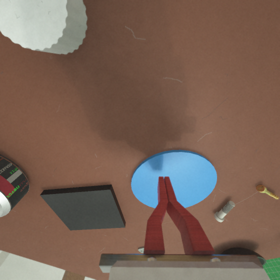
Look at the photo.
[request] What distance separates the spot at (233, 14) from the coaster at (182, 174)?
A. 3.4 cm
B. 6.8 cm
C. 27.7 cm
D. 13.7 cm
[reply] D
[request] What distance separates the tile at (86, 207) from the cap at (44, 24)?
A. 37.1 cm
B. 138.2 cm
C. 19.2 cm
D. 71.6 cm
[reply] C
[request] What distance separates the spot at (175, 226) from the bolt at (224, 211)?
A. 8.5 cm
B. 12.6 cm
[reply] A
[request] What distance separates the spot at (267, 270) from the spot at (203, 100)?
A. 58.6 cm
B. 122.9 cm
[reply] A
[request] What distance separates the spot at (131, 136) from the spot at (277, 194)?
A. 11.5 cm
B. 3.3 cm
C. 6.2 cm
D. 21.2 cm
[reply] D
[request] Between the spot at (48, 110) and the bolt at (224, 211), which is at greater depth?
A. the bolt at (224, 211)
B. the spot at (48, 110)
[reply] A
